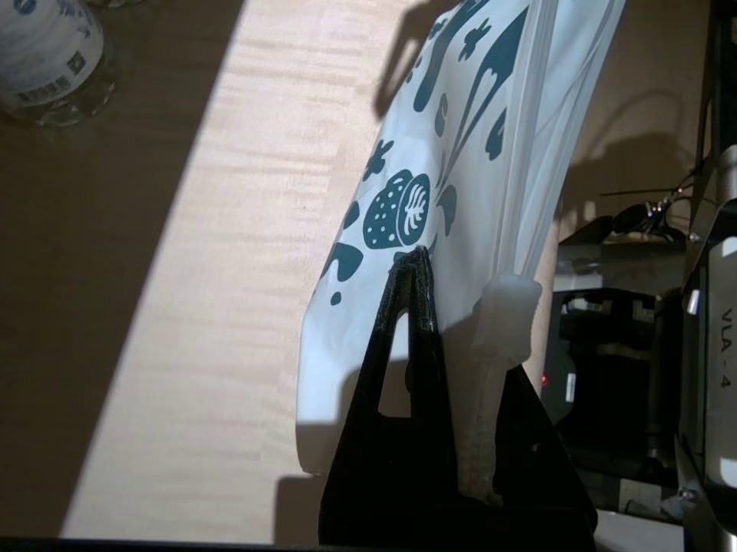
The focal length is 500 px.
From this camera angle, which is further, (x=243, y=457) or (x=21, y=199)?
(x=21, y=199)

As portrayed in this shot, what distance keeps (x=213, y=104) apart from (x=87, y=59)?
63mm

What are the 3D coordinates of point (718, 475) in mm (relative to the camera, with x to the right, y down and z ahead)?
(259, 148, 354)

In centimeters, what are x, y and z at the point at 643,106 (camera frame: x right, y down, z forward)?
(65.2, -40.3, 115.7)

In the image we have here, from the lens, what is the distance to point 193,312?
25.1cm

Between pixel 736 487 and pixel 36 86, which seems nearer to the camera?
pixel 36 86

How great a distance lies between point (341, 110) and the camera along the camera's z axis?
0.924 feet

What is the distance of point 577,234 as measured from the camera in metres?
0.834

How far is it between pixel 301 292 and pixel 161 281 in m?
0.071

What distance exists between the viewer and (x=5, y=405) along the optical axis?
24.1 centimetres

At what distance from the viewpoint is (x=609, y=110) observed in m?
1.154

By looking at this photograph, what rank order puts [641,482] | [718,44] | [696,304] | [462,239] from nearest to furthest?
[462,239] < [696,304] < [718,44] < [641,482]

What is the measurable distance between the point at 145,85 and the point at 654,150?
1163 millimetres

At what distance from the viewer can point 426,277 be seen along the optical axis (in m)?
0.100

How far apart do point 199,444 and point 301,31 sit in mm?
235

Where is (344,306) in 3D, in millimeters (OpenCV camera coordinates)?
(-6, 8, 133)

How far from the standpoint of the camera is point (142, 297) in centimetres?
25.4

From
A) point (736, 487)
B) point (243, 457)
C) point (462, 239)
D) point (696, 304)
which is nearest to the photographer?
point (462, 239)

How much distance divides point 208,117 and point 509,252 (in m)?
0.250

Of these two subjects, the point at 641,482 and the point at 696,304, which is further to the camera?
the point at 641,482

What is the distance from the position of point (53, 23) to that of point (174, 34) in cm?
7.8

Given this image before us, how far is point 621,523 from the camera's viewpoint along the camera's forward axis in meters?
0.679

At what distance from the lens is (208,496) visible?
227 millimetres
